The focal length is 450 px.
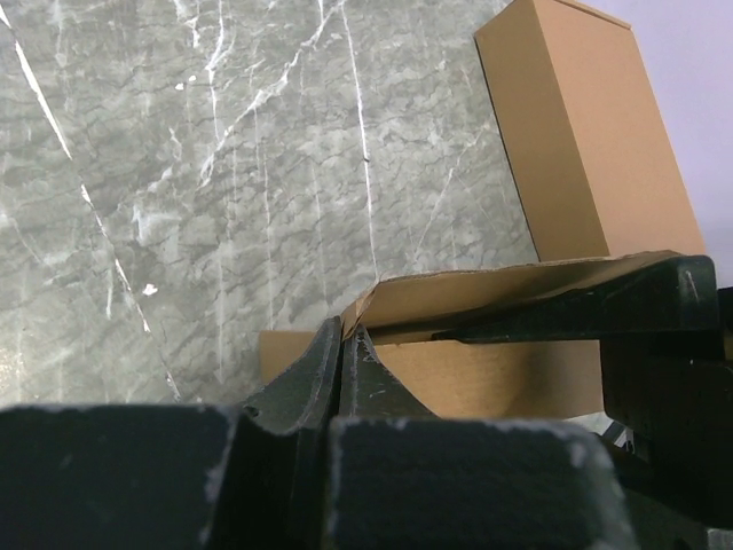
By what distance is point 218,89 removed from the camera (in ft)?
0.892

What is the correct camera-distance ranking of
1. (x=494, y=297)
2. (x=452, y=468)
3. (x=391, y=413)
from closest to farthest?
(x=452, y=468) < (x=391, y=413) < (x=494, y=297)

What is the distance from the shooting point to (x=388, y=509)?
2.9cm

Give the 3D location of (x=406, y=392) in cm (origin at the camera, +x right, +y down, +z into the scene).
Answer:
(0.8, 2.2, 8.7)

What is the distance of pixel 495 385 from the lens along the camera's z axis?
7.70 inches

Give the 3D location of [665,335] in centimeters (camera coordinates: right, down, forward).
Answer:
(10.3, 2.0, 15.2)

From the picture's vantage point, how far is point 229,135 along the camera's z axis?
26.9 cm

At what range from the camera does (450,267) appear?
0.340m

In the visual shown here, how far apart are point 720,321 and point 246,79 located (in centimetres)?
27.5

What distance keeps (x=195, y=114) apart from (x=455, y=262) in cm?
20.6

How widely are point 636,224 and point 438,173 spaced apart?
0.585 ft

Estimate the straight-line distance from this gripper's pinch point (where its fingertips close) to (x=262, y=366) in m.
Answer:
0.111

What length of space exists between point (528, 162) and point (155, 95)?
29.8 cm

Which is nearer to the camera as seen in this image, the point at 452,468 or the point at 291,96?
the point at 452,468

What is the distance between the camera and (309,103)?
1.003ft

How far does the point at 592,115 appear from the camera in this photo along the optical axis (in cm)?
38.1

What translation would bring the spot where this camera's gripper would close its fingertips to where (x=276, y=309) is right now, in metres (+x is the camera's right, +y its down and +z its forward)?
(-0.045, 0.001, 0.111)

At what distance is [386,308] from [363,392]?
0.269 ft

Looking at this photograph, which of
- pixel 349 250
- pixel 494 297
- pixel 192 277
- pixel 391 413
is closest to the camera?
pixel 391 413

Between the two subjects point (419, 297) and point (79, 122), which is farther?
point (79, 122)

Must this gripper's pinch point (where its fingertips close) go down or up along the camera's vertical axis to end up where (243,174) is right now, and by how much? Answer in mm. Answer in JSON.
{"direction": "up", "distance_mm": 79}

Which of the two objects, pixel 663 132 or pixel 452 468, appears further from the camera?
pixel 663 132

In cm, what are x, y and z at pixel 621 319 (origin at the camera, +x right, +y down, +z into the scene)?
(8.2, 1.3, 14.2)

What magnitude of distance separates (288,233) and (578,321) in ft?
0.575

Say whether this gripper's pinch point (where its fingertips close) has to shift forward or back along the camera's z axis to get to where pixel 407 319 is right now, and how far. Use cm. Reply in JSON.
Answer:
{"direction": "forward", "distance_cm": 3.7}

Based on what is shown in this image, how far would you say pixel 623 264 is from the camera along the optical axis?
159 mm

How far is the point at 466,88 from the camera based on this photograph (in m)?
0.399
